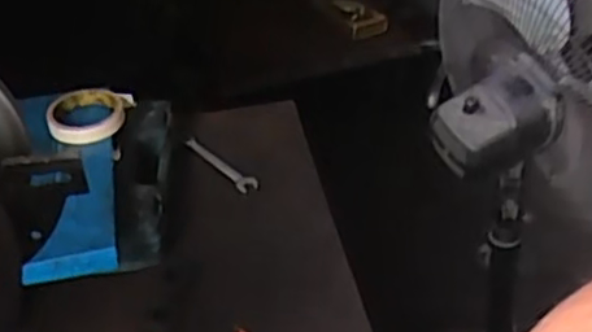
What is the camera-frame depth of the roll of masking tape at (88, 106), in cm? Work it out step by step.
Edge pixels: (46, 122), (134, 105)
Physical size parallel to the image plane ~ 11.0 cm
Size in pixels = sqrt((134 - 46)**2 + (122 - 105)**2) = 90 px
Focal length ~ 800 px
Distance from the camera = focal length * physical size / size in pixels = 800 * 11.0 / 90 = 97.8 cm
